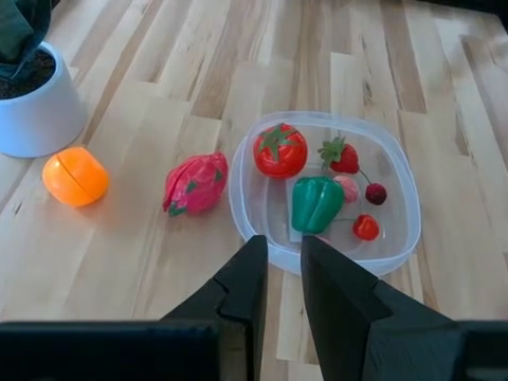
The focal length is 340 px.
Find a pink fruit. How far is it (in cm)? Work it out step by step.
Position in the image: (198, 179)
Edge pixels: (166, 187), (226, 180)
Span in pixels = √((226 - 166)² + (187 - 180)²) = 60 px
True span ≈ 5.6 cm
Depth = focal length × true span / span in pixels = 340 × 5.6 / 60 = 31.7 cm
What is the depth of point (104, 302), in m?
0.288
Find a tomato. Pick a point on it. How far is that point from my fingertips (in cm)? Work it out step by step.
Where the fingertips would meet: at (290, 254), depth ≈ 11.0 cm
Tomato: at (280, 147), depth ≈ 33.1 cm
Ahead = object depth - fingertip depth = 33.1 - 11.0 = 22.1 cm
Right of the fingertips ≈ 1.1 cm
Down from the fingertips ≈ -6.4 cm
Total distance = √(ahead² + right² + down²) = √(22.1² + 1.1² + (-6.4)²) = 23.0 cm
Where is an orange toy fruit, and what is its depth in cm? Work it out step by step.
Position in the image: (73, 173)
Edge pixels: (52, 155), (97, 199)
Span in pixels = √((97 - 52)² + (199 - 155)²) = 63 px
True span ≈ 5.3 cm
Depth = focal length × true span / span in pixels = 340 × 5.3 / 63 = 28.6 cm
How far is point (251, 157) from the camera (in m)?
0.345
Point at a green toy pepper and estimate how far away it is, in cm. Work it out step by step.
Position in the image: (318, 191)
Edge pixels: (293, 205), (342, 205)
Span in pixels = 342 - 293 = 49 px
True span ≈ 4.5 cm
Depth = focal length × true span / span in pixels = 340 × 4.5 / 49 = 31.2 cm
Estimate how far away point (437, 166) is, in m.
0.409
